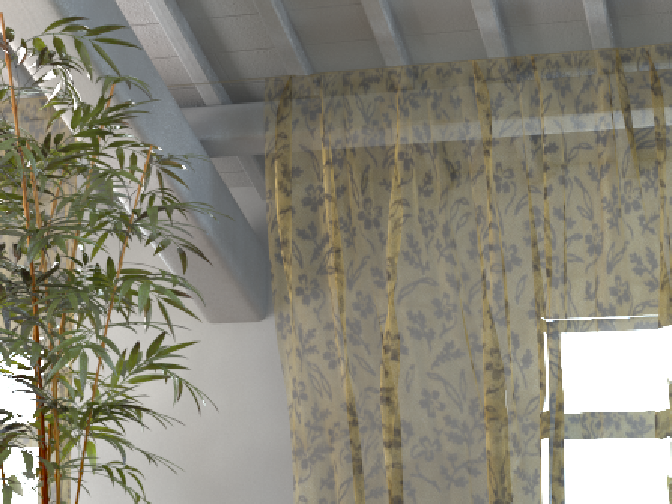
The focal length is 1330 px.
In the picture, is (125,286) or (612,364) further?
(612,364)

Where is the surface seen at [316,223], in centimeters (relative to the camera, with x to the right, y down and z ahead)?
(-18, -27, 1243)

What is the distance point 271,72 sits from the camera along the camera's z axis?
568 cm

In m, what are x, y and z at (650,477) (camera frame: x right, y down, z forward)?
(2.49, 1.79, 10.56)

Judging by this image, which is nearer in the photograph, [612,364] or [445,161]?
[612,364]

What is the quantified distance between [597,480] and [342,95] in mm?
4085

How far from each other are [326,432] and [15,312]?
715 cm

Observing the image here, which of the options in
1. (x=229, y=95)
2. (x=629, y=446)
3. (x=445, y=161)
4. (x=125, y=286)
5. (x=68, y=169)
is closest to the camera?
(x=125, y=286)

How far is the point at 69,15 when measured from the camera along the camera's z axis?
470 centimetres

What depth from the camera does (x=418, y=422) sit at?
1140 cm

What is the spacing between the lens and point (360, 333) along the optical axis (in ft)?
39.4

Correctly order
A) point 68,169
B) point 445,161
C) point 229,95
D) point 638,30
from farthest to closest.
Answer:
point 445,161 > point 229,95 > point 638,30 > point 68,169

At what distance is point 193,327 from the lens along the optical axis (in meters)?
6.41

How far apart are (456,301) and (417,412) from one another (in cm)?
100

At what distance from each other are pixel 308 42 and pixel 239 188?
45.2 inches

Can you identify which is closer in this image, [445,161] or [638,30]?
[638,30]

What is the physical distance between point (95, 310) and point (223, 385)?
82.8 inches

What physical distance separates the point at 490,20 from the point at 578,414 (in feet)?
21.2

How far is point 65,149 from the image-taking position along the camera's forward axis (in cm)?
430

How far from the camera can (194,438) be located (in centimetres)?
634

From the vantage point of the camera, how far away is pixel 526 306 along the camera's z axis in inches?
447

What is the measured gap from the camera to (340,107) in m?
12.2

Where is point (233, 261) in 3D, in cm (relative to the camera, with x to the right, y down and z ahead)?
(-45, 4, 596)
